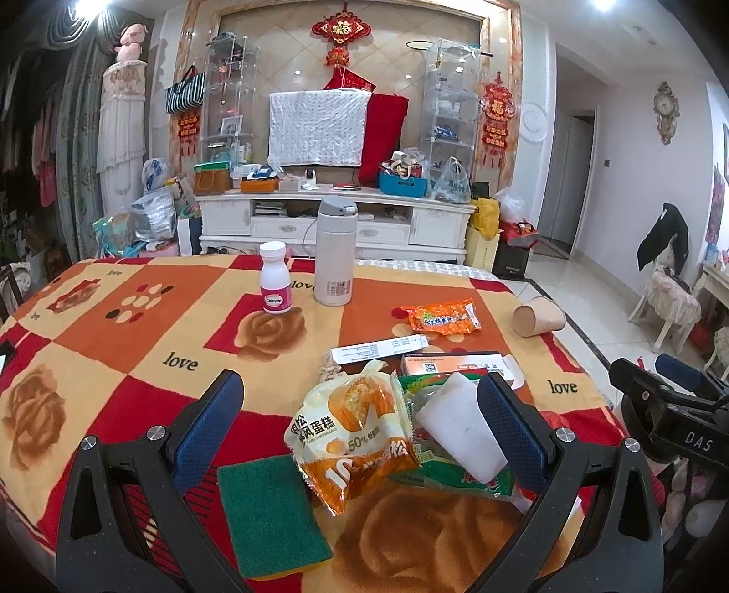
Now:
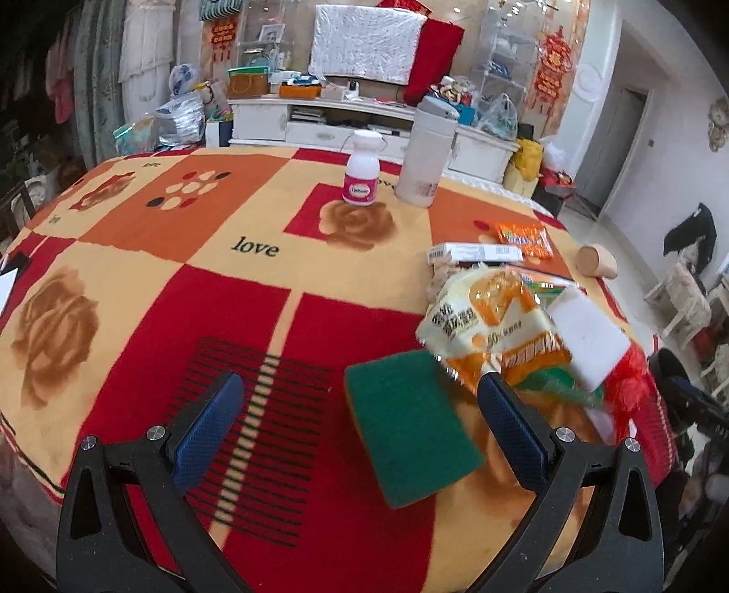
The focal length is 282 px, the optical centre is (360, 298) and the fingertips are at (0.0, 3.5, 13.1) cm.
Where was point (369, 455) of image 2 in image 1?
[231, 537]
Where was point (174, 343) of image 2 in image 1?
[116, 438]
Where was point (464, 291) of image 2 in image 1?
[321, 401]
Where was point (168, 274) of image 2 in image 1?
[115, 383]
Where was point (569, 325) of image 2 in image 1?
[449, 419]
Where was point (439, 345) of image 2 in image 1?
[299, 451]
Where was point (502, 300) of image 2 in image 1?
[361, 406]
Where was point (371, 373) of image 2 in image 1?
[238, 473]
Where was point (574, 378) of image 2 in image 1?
[464, 471]
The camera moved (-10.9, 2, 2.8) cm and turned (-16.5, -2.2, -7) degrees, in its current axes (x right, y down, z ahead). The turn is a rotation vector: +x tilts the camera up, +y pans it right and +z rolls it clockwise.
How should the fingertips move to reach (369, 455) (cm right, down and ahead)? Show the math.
In image 1: (231, 537)
Lens distortion: too large to triangulate
Depth ~ 14.7 cm
Right of the camera ~ 0.5 cm
Down from the camera ~ 9.2 cm
From the fingertips = (right, down, depth) - fingertips = (0.5, 9.2, 14.7) - (0.0, 3.5, 13.1) = (0.5, 5.7, 1.6) cm
Between the fingers? no
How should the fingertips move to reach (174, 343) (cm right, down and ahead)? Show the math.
In image 1: (116, 438)
Lens distortion: too large to triangulate
Depth ~ 19.8 cm
Right of the camera ~ -15.7 cm
Down from the camera ~ 3.8 cm
From the fingertips = (right, down, depth) - fingertips = (-15.7, 3.8, 19.8) - (0.0, 3.5, 13.1) = (-15.7, 0.3, 6.7) cm
Between the fingers? no
